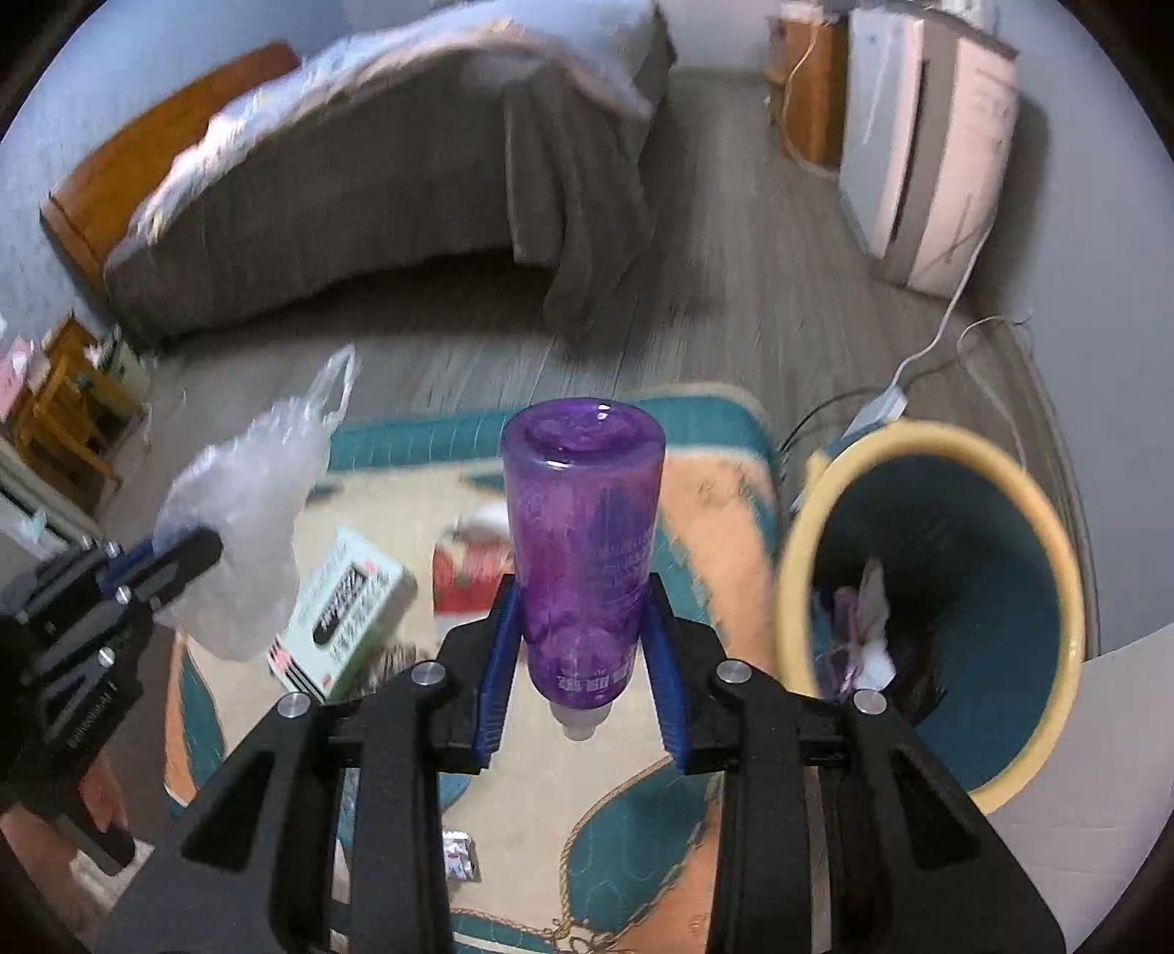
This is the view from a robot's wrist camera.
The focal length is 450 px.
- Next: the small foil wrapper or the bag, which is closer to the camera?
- Of the bag and the small foil wrapper, the one nearer the lens is the bag.
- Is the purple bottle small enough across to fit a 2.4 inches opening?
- Yes.
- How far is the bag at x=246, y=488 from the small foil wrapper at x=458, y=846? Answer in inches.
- The distance of the bag at x=246, y=488 from the small foil wrapper at x=458, y=846 is about 8.8 inches.
